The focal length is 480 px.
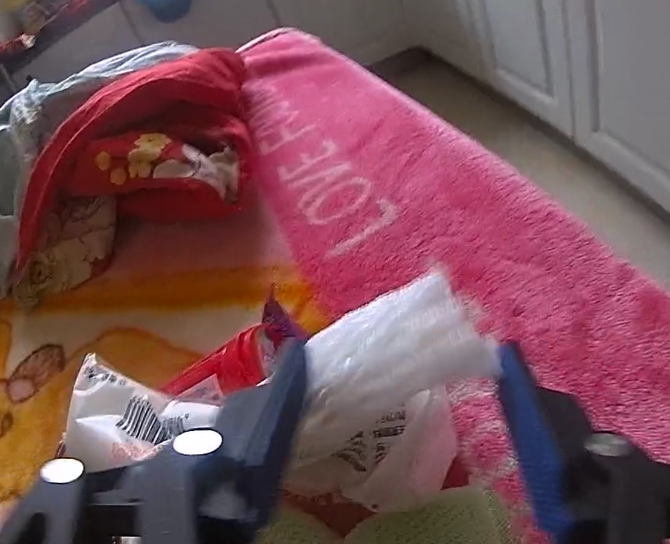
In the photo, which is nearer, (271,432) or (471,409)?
(271,432)

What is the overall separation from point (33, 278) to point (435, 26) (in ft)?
4.45

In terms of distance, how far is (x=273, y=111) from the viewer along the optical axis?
0.46 meters

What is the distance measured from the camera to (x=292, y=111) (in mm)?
444

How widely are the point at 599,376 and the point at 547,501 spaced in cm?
14.0

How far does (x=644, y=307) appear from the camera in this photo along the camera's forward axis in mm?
193

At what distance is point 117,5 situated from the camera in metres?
1.18

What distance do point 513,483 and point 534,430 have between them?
11.1 centimetres

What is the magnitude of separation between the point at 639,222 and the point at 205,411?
3.208 feet

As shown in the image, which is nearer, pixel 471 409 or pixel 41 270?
pixel 471 409

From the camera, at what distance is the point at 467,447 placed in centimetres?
18.9

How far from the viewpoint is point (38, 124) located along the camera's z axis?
16.58 inches

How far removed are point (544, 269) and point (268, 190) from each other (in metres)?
0.22

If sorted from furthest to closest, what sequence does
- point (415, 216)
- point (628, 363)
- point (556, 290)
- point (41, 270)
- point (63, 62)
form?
point (63, 62) → point (41, 270) → point (415, 216) → point (556, 290) → point (628, 363)

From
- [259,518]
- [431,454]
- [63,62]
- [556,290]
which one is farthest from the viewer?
[63,62]

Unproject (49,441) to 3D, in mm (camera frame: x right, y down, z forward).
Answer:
(-203, 120, 274)

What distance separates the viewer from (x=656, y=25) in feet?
1.74

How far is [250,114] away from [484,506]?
42.9 centimetres

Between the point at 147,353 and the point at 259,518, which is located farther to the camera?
the point at 147,353

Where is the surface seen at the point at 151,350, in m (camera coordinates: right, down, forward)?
(-0.122, 0.053, 0.295)

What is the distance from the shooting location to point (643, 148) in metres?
0.73

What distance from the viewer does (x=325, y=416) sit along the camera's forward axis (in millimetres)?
113

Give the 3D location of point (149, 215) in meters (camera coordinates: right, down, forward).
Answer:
(-0.158, -0.045, 0.379)
